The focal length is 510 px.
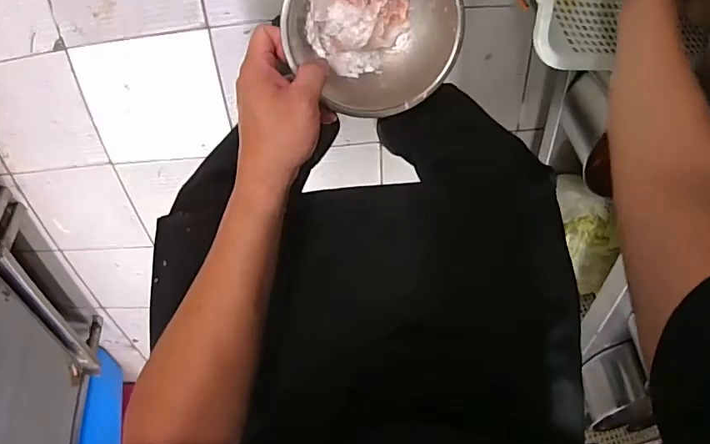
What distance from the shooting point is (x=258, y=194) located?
1.254 ft

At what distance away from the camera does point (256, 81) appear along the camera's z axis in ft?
1.252

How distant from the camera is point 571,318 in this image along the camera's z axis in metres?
0.515

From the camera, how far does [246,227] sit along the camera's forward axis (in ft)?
1.261

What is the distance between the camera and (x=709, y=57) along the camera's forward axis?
375mm

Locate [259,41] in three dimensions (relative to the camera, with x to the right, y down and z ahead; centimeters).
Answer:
(-7.8, -14.3, 39.0)

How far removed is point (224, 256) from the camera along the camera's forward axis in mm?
388

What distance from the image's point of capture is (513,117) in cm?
108.7

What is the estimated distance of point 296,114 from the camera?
0.374 metres

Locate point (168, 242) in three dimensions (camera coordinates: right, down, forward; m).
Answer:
(-0.187, 0.025, 0.495)

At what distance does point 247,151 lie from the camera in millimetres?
387

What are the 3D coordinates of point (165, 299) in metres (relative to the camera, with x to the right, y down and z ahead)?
(-0.188, 0.082, 0.485)
